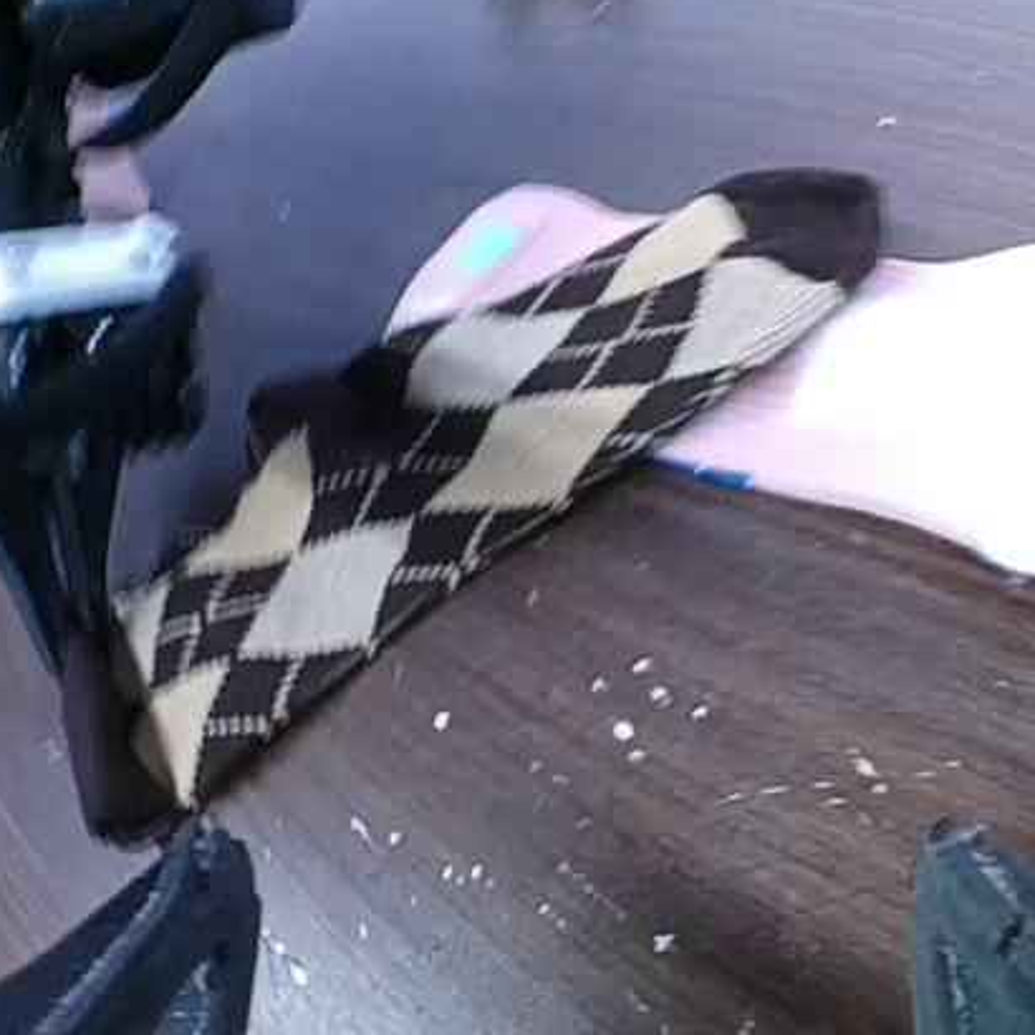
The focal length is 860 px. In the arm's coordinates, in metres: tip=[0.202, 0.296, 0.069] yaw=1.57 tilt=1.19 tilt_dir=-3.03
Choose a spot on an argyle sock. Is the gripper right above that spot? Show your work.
Argyle sock: at (478, 453)
Going straight down, the gripper lands at: (674, 948)
Error right in the image ≈ -0.039 m
Error up in the image ≈ 0.120 m
Image right, in the arm's axes = (cos(yaw), sin(yaw)) = (cos(1.57), sin(1.57)) = (0.001, 1.000)
Image up, in the arm's axes = (-sin(yaw), cos(yaw)) = (-1.000, 0.001)
Move = error right · image right + error up · image up = -0.039 · (0.001, 1.000) + 0.120 · (-1.000, 0.001) = (-0.120, -0.039) m
New position = tip + move = (0.202, 0.296) + (-0.120, -0.039) = (0.082, 0.257) m
Distance to move = √((-0.120)² + (-0.039)²) = 0.126 m
Lined up (within 0.02 m)? 0.126 ≥ 0.02, so no
